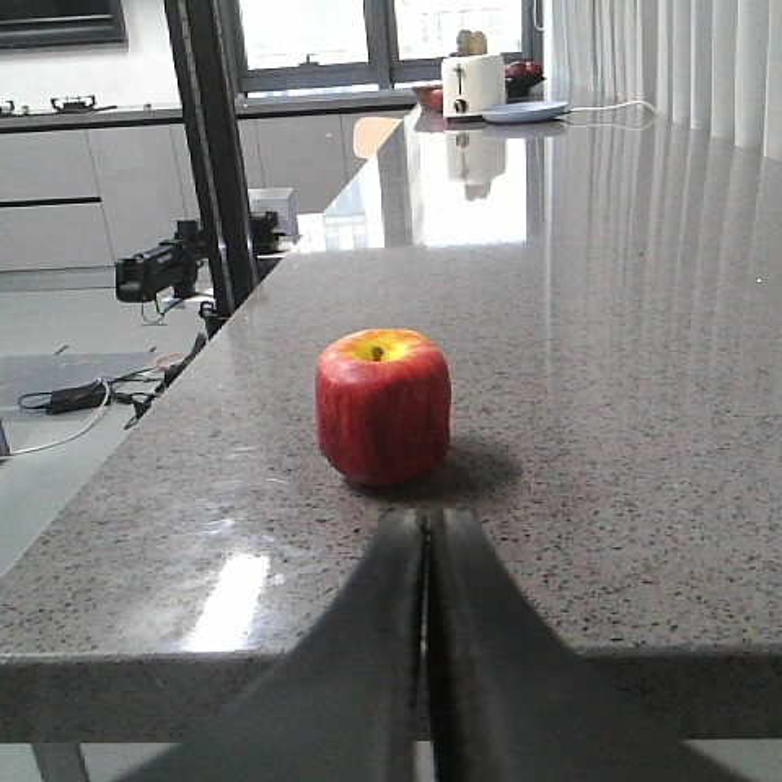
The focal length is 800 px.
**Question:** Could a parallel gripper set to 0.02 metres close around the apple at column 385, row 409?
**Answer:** no

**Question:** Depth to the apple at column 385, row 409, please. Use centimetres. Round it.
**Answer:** ~34 centimetres

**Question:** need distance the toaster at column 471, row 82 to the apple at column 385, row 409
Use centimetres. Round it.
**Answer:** ~196 centimetres

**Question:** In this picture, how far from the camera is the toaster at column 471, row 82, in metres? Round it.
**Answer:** ~2.15 metres

